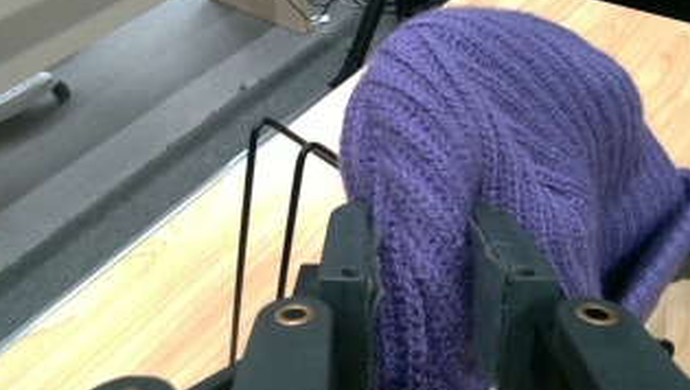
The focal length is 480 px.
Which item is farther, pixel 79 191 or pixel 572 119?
pixel 79 191

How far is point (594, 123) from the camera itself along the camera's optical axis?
152 millimetres

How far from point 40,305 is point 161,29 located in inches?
46.06

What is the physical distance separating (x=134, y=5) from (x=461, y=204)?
1391mm

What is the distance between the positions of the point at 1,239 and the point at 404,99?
1490mm

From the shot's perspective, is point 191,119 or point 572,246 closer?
point 572,246

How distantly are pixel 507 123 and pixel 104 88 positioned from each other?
1.800 m

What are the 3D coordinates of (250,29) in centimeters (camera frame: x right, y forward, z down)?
(-34.4, 179.4, -60.9)

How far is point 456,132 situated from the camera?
0.368 feet

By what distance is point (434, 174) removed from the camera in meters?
0.102

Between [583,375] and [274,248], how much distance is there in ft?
1.069

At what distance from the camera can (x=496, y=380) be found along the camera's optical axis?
3.18 inches

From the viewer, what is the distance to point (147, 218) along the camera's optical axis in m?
1.260

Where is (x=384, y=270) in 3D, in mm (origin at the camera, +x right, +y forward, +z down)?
(8, 93, 15)

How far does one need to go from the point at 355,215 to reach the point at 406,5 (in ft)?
5.144

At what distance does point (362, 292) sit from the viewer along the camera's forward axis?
77 mm

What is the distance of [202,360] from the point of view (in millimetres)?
322

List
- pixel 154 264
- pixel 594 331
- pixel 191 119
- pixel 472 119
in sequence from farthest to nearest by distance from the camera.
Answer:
pixel 191 119, pixel 154 264, pixel 472 119, pixel 594 331

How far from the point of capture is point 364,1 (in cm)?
176.8

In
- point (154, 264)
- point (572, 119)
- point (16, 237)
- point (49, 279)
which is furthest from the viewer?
point (16, 237)

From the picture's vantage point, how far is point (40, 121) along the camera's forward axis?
1.606 m

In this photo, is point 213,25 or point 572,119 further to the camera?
point 213,25

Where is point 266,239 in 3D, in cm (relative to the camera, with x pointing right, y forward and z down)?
(-6.2, 37.9, 3.6)
